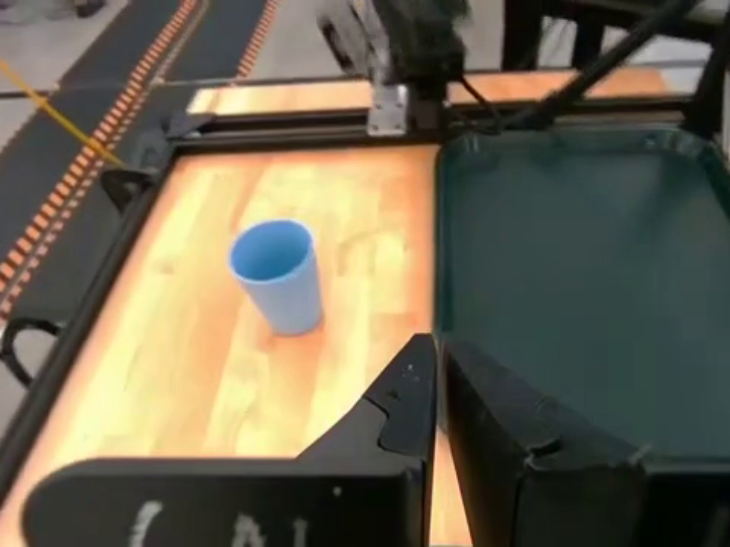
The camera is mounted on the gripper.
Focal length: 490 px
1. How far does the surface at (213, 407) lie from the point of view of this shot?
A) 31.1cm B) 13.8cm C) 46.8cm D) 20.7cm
C
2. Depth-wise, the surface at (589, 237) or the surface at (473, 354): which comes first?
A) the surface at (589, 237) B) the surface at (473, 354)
B
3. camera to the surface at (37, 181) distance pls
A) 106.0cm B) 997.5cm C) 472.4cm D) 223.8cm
D
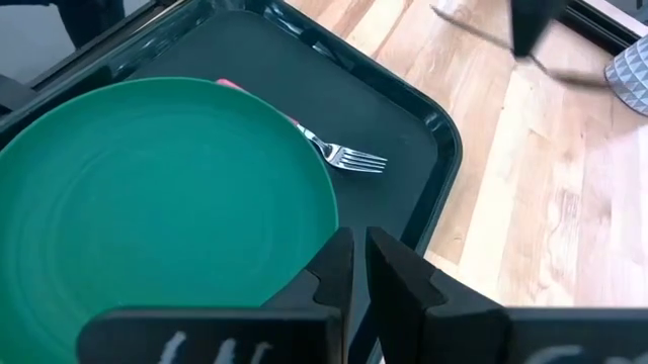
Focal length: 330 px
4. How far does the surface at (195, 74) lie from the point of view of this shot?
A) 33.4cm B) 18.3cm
A
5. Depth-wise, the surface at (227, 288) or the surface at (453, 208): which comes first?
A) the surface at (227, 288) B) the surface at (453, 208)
A
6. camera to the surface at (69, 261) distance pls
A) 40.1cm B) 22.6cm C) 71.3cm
B
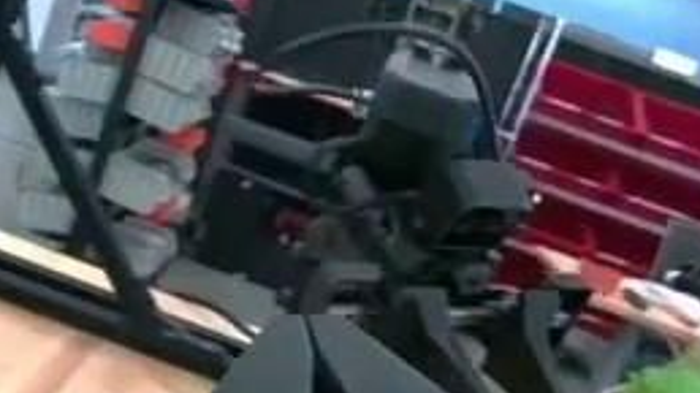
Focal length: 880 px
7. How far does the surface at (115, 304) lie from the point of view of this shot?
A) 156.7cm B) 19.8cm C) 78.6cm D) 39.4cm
C
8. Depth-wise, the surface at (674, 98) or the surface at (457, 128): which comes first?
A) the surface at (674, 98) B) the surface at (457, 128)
B
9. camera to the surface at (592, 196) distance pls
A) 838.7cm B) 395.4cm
B
